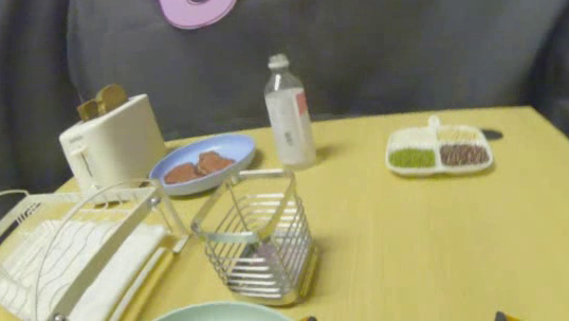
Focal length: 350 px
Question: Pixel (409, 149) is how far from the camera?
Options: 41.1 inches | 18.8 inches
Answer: 18.8 inches

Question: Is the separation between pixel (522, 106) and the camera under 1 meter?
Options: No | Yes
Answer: Yes

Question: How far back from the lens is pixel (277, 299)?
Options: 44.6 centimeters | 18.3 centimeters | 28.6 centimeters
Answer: 28.6 centimeters

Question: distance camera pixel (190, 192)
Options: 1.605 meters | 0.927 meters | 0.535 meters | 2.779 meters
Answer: 0.535 meters

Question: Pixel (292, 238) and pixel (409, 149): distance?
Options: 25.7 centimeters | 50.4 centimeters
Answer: 25.7 centimeters

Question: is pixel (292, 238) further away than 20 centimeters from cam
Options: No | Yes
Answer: Yes

